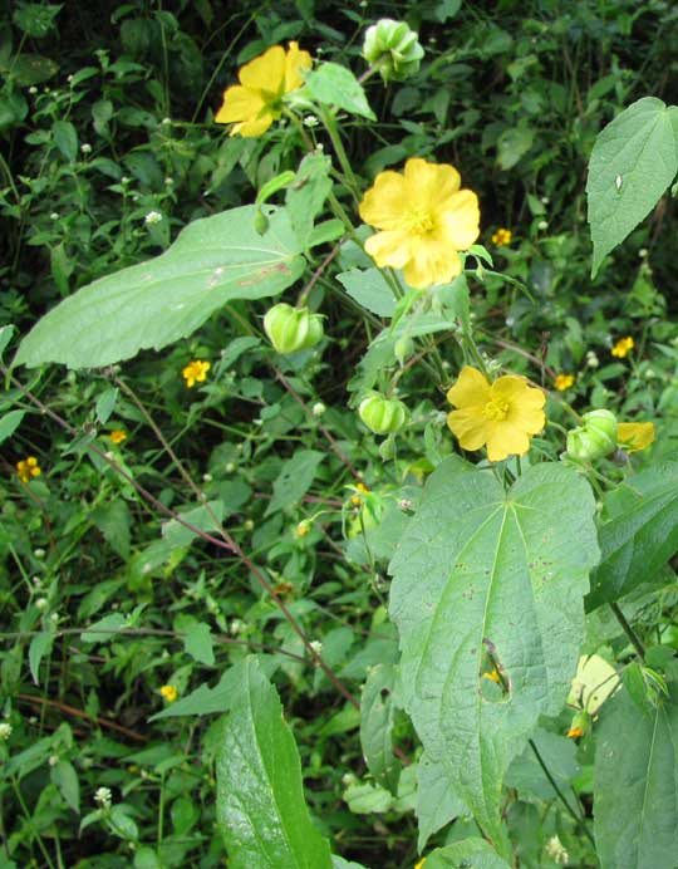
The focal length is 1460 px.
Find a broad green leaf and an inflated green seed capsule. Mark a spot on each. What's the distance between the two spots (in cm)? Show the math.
Broad green leaf: pixel (489, 615), depth ≈ 45.2 cm
Inflated green seed capsule: pixel (392, 49), depth ≈ 46.0 cm
Gap across the image ≈ 17.9 cm
Depth gap = 46.0 - 45.2 = 0.8 cm
Straight-line distance = √(gap across the image² + depth gap²) = √(17.9² + 0.8²) = 17.9 cm
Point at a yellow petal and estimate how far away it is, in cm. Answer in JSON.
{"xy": [462, 219], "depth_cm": 47.5}
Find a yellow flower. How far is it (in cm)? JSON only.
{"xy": [421, 221], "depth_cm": 46.7}
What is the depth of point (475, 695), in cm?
43.9
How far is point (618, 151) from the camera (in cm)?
50.9
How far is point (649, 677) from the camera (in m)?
0.525
